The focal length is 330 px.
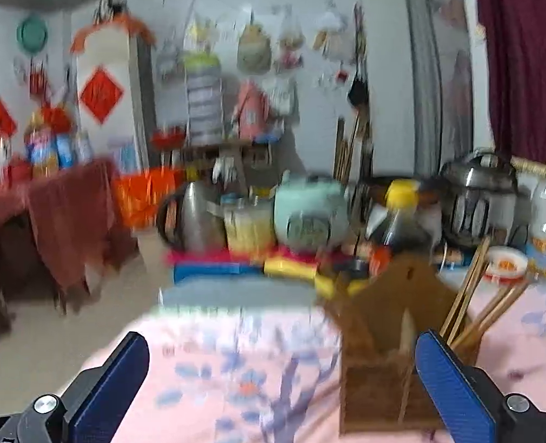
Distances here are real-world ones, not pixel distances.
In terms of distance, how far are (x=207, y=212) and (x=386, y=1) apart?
1938 millimetres

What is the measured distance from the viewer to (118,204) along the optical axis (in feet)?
6.401

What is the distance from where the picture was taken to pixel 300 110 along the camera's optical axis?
7.619ft

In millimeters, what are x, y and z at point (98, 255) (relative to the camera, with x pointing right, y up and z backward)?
(-1061, -193, -1813)

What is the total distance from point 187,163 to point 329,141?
40.47 inches

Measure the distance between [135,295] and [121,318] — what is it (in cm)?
22.1

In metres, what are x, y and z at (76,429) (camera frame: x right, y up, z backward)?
(-0.049, -0.050, -0.059)

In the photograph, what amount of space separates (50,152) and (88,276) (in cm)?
75.5

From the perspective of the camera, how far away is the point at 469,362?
270 mm

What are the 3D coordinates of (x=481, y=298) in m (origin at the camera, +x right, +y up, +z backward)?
(0.408, -0.146, -0.547)

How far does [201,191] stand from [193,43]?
1802 mm

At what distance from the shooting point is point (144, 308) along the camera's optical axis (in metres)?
1.614

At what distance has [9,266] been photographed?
1754 mm

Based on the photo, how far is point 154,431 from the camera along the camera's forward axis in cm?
32.7

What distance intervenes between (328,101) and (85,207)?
1758 millimetres

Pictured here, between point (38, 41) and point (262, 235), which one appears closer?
point (262, 235)

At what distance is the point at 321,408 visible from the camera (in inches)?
14.24

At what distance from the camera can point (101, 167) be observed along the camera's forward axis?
6.063 ft

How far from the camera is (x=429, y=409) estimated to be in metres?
0.291

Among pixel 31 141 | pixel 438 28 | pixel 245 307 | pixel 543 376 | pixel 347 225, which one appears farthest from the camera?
pixel 438 28

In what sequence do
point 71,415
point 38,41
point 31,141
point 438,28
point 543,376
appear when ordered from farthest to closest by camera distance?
point 38,41 > point 438,28 > point 31,141 > point 543,376 > point 71,415

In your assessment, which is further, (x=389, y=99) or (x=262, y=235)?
(x=389, y=99)

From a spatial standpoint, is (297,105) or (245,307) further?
(297,105)
